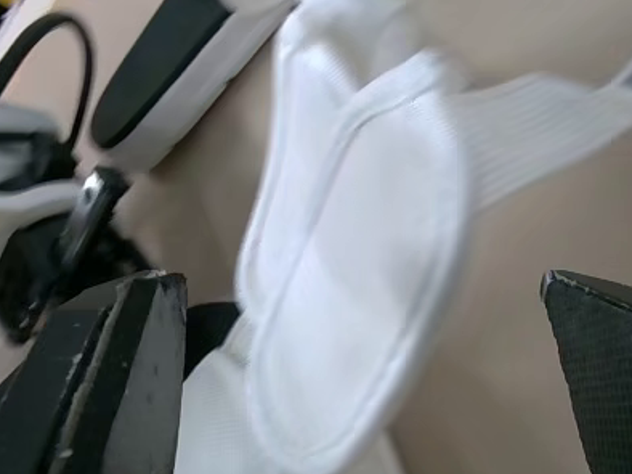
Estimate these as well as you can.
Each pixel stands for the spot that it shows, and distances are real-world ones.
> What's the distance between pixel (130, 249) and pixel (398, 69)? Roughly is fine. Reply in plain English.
The distance of pixel (130, 249) from pixel (398, 69) is about 7 in.
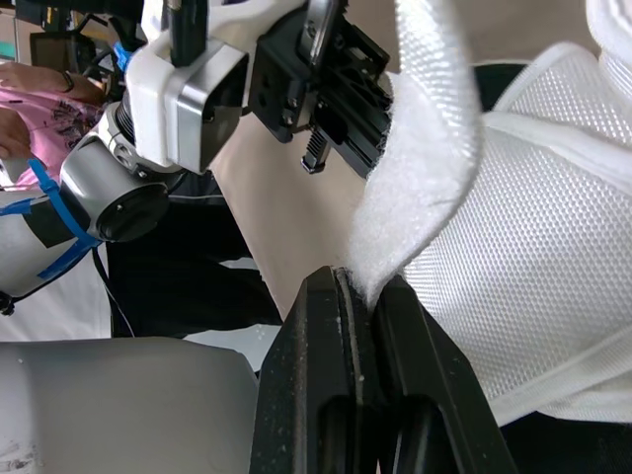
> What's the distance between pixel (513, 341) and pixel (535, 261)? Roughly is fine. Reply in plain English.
The distance of pixel (513, 341) from pixel (535, 261) is about 1 in.
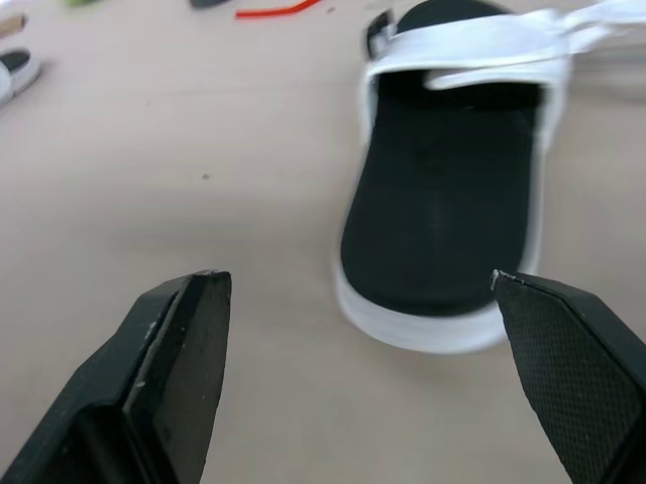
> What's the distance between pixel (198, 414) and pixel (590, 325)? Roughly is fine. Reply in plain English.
The distance of pixel (198, 414) from pixel (590, 325) is about 3 in.
